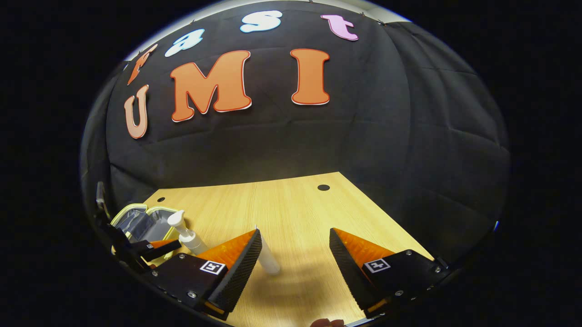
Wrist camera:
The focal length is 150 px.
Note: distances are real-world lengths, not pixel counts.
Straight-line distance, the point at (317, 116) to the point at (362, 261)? 61.5 cm.
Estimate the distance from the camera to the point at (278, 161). 67.8 cm.
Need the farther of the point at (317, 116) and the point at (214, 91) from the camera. The point at (317, 116).
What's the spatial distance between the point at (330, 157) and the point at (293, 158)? 19.2 cm.
